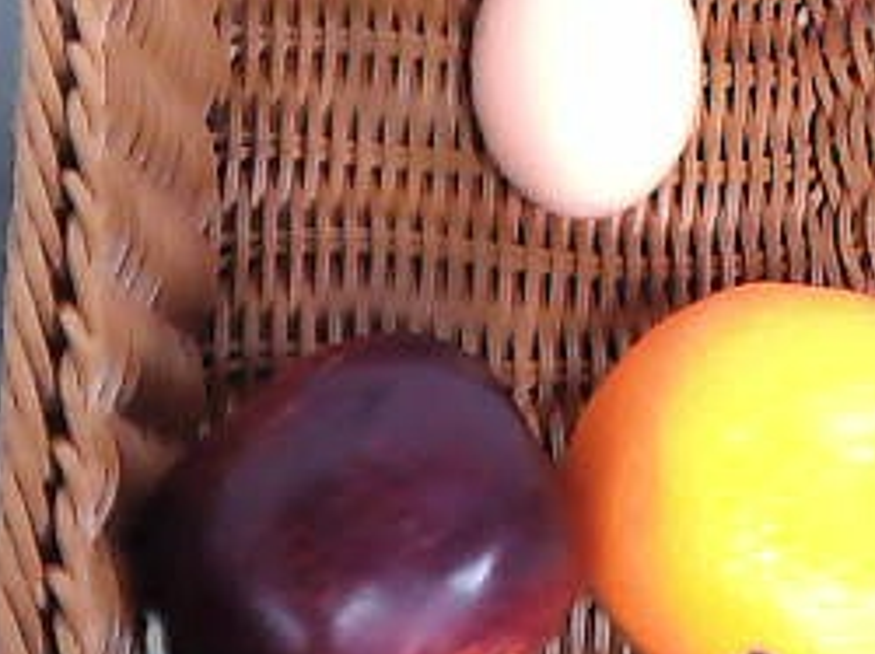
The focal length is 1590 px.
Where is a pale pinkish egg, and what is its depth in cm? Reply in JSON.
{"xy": [586, 33], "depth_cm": 29.1}
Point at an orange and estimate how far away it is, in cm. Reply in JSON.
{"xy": [796, 470], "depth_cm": 25.1}
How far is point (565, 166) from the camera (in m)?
0.29
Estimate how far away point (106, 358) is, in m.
0.24
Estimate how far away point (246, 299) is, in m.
0.30
